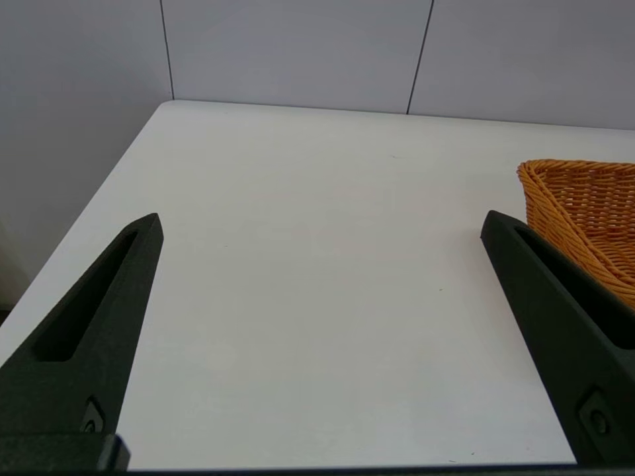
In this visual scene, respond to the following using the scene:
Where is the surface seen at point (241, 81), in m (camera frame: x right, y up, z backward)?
(-0.122, 0.250, -0.680)

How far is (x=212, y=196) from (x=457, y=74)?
445 mm

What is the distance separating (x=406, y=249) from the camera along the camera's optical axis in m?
0.457

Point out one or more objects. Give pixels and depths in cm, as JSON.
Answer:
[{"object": "basket", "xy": [628, 225], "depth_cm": 48.3}]

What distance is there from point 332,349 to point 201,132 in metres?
0.400

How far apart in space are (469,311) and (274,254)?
193mm

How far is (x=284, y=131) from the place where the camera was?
635 millimetres

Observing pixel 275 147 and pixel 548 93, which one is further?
pixel 548 93

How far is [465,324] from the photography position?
0.386 metres

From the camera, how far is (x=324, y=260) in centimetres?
43.0

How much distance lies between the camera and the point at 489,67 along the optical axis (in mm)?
678

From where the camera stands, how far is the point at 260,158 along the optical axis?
0.567m

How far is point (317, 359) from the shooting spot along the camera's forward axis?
34.0cm

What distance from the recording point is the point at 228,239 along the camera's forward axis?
1.436ft

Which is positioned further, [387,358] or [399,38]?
[399,38]

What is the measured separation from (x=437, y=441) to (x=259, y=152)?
41.7cm

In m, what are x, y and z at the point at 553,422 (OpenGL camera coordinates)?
(0.175, -0.138, -0.322)

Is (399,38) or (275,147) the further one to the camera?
(399,38)
